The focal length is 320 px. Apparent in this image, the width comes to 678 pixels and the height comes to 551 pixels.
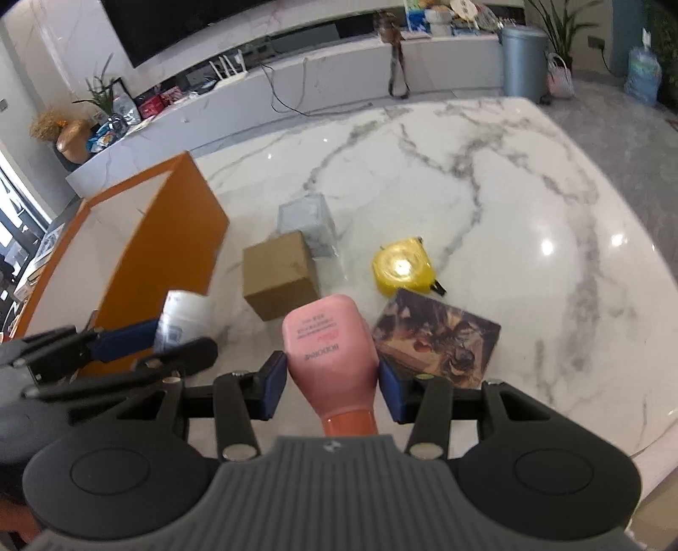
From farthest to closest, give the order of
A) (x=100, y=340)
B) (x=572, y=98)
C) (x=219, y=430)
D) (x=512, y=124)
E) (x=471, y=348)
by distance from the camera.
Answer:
1. (x=572, y=98)
2. (x=512, y=124)
3. (x=471, y=348)
4. (x=100, y=340)
5. (x=219, y=430)

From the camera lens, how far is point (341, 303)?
147 millimetres

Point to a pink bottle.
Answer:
(330, 339)

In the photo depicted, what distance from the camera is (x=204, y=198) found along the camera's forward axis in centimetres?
33.7

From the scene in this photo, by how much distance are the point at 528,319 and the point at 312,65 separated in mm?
1582

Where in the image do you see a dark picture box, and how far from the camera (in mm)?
(436,339), 208 mm

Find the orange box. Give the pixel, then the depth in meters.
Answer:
(178, 241), 0.284 meters

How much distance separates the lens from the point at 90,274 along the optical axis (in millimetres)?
350

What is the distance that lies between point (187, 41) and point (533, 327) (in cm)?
207.8

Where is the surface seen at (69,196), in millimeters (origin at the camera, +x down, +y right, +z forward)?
(-752, -2220, 1890)

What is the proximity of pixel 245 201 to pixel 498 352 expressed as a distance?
0.356m

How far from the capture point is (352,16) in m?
1.268

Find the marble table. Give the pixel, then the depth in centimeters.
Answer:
[508, 190], 30.4 centimeters

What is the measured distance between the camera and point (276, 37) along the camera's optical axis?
136.0cm

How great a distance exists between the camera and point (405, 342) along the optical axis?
0.213 metres

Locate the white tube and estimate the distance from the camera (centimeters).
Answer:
[184,318], 16.2 centimeters

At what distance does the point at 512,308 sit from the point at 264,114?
5.527 ft

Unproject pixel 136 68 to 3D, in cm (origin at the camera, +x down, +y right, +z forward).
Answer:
(-138.5, -125.7, 136.0)

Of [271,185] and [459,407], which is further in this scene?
[271,185]

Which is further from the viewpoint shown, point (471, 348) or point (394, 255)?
point (394, 255)

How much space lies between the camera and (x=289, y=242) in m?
0.270

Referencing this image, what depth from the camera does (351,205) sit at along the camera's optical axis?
348 mm

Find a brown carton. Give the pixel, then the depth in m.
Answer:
(279, 275), 0.251 m
